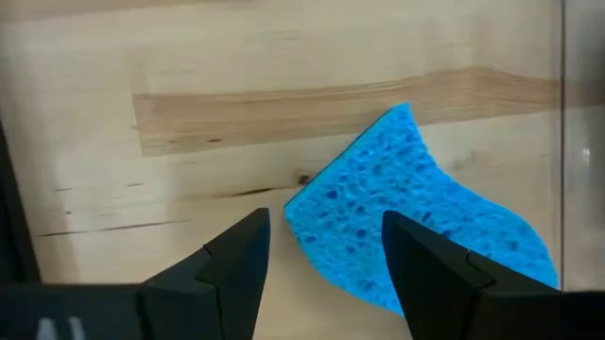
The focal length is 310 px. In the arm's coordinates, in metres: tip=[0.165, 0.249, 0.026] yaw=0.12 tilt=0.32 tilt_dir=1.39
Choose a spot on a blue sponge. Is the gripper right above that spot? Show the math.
Blue sponge: at (385, 176)
Where the gripper would land: (328, 220)
Error right in the image ~ 0.021 m
Error up in the image ~ 0.017 m
Image right, in the arm's axes = (cos(yaw), sin(yaw)) = (cos(0.12), sin(0.12)) = (0.993, 0.120)
Image up, in the arm's axes = (-sin(yaw), cos(yaw)) = (-0.120, 0.993)
Move = error right * image right + error up * image up = 0.021 * (0.993, 0.120) + 0.017 * (-0.120, 0.993) = (0.019, 0.019) m
Goal = tip + move = (0.165, 0.249) + (0.019, 0.019) = (0.184, 0.268) m
Length of the move = sqrt(0.019**2 + 0.019**2) = 0.027 m
Lined up (within 0.02 m)? 0.027 >= 0.02, so no
